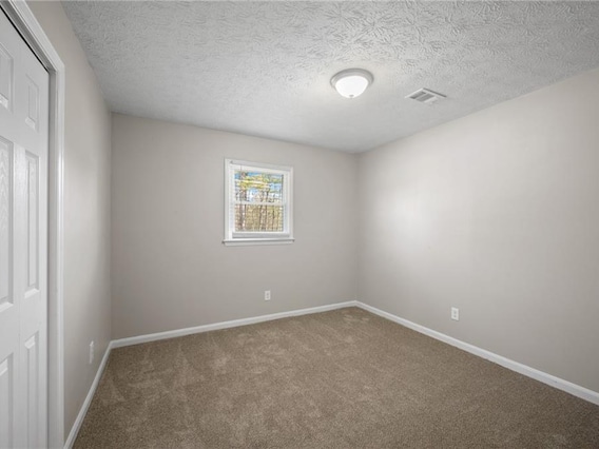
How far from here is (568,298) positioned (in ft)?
7.44

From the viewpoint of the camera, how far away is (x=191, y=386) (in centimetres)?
242

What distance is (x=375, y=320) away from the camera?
3.97m

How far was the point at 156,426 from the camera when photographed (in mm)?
1950

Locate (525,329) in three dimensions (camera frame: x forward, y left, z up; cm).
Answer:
(254, -207, -96)

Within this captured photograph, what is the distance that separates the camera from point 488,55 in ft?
6.59

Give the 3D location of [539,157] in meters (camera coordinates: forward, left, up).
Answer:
(2.46, -2.13, 0.59)

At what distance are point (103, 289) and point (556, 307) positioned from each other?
410cm

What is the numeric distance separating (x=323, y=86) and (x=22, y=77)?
195 cm

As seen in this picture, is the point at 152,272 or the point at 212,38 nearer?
the point at 212,38

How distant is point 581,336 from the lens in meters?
2.19

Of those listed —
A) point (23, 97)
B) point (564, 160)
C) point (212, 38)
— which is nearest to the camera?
point (23, 97)

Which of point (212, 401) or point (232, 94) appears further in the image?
point (232, 94)

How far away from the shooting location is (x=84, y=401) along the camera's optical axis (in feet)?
6.91

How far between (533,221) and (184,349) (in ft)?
11.9

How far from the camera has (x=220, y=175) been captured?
12.2 ft

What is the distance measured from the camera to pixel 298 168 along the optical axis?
4.25 metres

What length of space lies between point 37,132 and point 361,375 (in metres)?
2.78

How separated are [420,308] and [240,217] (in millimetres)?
2617

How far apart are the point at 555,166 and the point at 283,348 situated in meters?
3.08

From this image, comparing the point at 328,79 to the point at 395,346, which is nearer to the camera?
the point at 328,79

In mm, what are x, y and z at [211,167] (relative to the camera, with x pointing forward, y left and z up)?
(3678, 1096, 721)

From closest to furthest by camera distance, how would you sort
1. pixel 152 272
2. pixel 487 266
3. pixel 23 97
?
pixel 23 97 < pixel 487 266 < pixel 152 272
